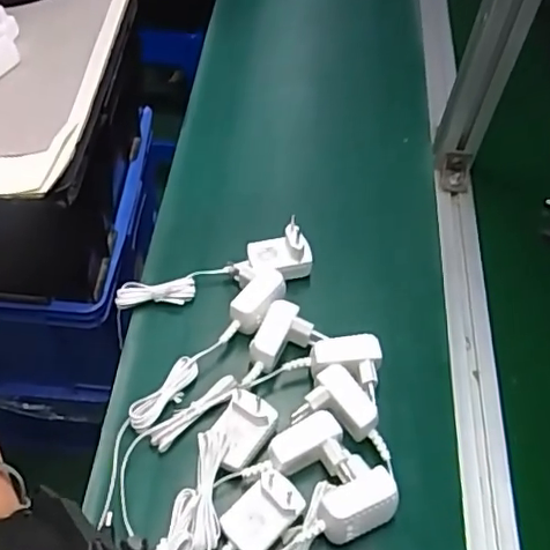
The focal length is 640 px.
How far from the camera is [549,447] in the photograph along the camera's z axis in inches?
25.57

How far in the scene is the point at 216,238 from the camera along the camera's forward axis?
0.93 meters

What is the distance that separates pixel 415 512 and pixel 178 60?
1.26 metres

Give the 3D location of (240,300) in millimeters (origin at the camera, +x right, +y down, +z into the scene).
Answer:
(-32, 24, 592)

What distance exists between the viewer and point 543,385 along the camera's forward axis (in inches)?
25.61

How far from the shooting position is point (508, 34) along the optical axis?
632 mm

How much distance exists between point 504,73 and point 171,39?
1013 millimetres

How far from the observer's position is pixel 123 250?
954 mm

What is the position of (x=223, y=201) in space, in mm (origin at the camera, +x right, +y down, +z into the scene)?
(-74, -106, 916)

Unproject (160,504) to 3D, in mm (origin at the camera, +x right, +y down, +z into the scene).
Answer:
(-93, 185, 525)

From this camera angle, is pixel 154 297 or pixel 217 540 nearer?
pixel 217 540

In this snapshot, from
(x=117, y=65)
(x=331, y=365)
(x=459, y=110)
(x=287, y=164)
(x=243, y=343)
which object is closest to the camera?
(x=331, y=365)

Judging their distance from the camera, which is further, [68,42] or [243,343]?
[68,42]

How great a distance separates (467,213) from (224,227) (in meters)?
0.34

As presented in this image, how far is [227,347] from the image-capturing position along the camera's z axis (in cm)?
60.4

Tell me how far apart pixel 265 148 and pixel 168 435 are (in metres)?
0.50

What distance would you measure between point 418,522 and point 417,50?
1.948ft

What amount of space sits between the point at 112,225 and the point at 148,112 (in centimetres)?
27.4

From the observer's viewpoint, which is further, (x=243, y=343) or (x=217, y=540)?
(x=243, y=343)

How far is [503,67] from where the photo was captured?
665 mm

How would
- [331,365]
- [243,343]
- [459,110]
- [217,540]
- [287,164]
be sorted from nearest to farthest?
1. [217,540]
2. [331,365]
3. [243,343]
4. [459,110]
5. [287,164]

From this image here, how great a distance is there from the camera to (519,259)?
2.325ft

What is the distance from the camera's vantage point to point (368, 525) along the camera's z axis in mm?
491
